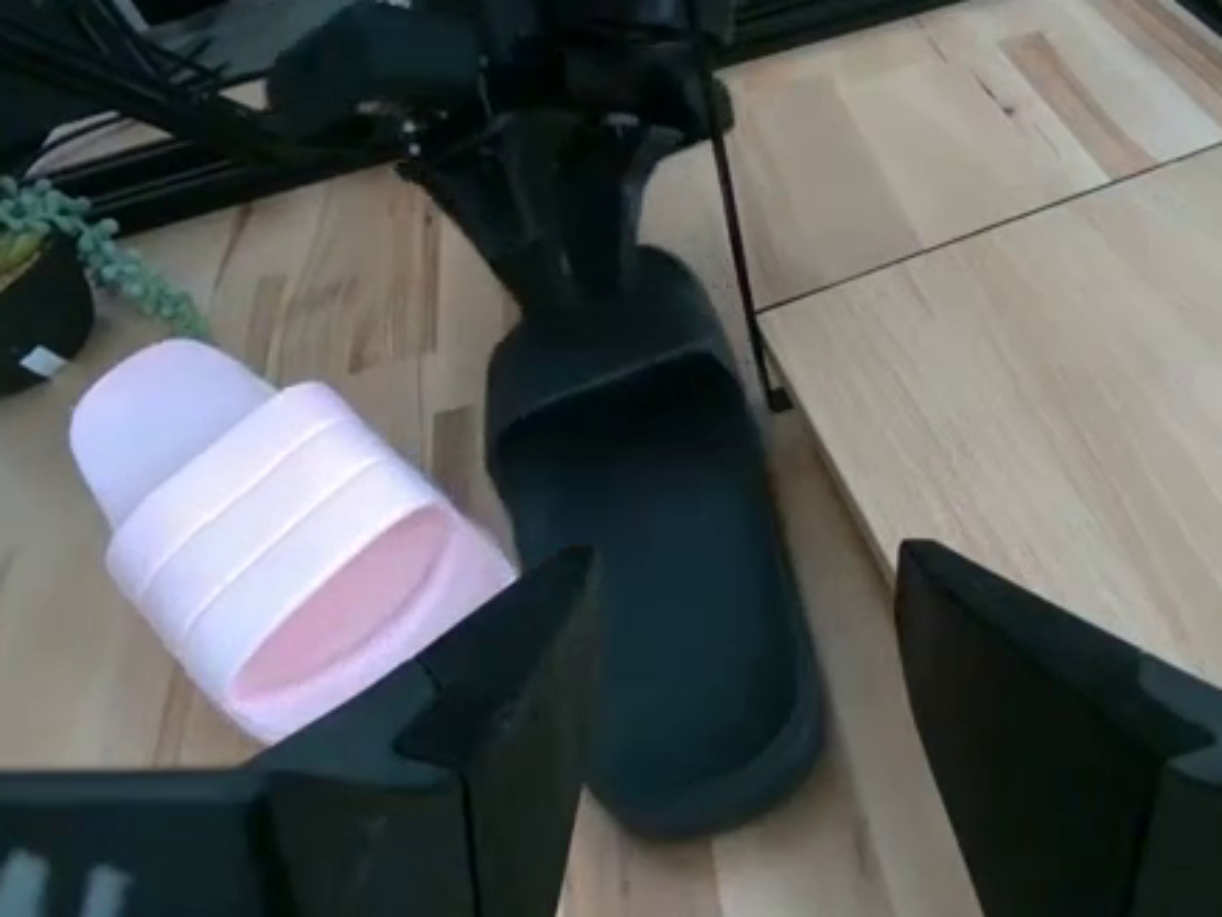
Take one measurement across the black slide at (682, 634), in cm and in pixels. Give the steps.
Physical size ~ 17.0 cm
Edge pixels: (580, 309), (741, 819)
Size in pixels = sqrt((741 - 580)**2 + (819 - 309)**2) = 535 px
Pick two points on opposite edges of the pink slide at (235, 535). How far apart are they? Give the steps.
Physical size ~ 9.3 cm
Edge pixels: (141, 610), (367, 431)
Size in pixels = sqrt((367 - 141)**2 + (610 - 431)**2) = 288 px
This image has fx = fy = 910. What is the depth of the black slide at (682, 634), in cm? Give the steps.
Distance from the camera = focal length * physical size / size in pixels = 910 * 17.0 / 535 = 28.9 cm
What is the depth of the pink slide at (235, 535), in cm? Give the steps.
Distance from the camera = focal length * physical size / size in pixels = 910 * 9.3 / 288 = 29.4 cm
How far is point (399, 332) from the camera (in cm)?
43.1
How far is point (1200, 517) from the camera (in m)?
0.238
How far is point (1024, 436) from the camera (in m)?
0.266
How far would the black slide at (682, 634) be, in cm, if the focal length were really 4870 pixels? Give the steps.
Distance from the camera = focal length * physical size / size in pixels = 4870 * 17.0 / 535 = 154.7 cm
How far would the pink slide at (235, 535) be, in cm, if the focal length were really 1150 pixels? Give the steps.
Distance from the camera = focal length * physical size / size in pixels = 1150 * 9.3 / 288 = 37.1 cm
